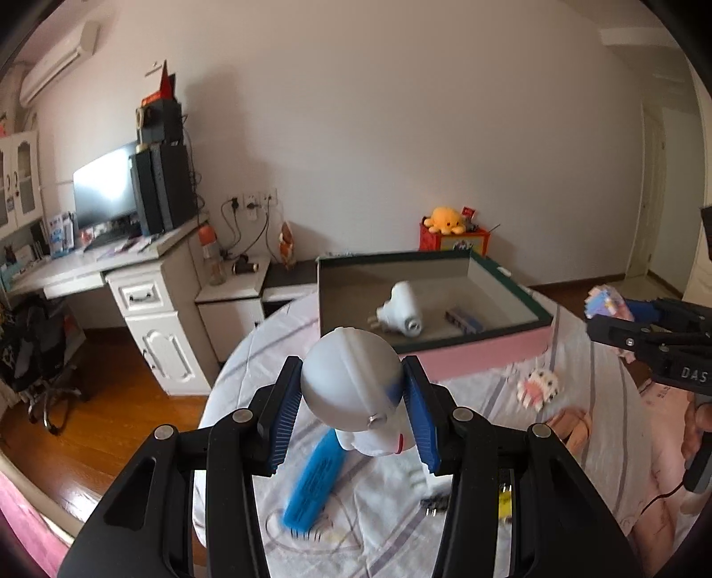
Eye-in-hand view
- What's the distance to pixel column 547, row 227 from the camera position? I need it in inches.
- Somewhere near 59.5 in.
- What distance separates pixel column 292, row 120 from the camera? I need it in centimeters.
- Roughly 108.0 cm.
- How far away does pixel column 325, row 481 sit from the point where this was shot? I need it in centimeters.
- 17.4 cm or so.
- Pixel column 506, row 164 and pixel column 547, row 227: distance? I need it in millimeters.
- Roughly 590 mm.
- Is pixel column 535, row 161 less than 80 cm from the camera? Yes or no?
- no
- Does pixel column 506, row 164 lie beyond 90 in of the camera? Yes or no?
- no
